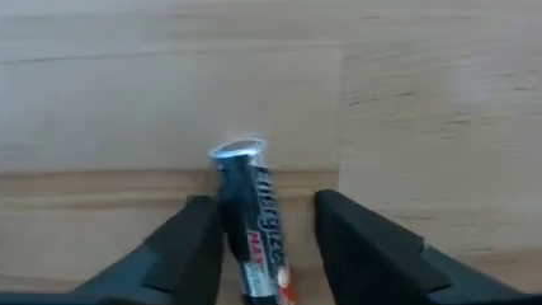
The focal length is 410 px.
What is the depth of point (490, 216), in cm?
9.3
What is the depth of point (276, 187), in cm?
9.5
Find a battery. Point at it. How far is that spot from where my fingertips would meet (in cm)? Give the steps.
Where the fingertips would meet: at (278, 211), depth ≈ 11.0 cm
Battery: at (246, 198), depth ≈ 8.6 cm
Ahead = object depth - fingertip depth = 8.6 - 11.0 = -2.4 cm
Right of the fingertips ≈ -0.9 cm
Down from the fingertips ≈ -0.7 cm
Straight-line distance = √(ahead² + right² + down²) = √((-2.4)² + (-0.9)² + (-0.7)²) = 2.7 cm
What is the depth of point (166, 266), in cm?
6.4
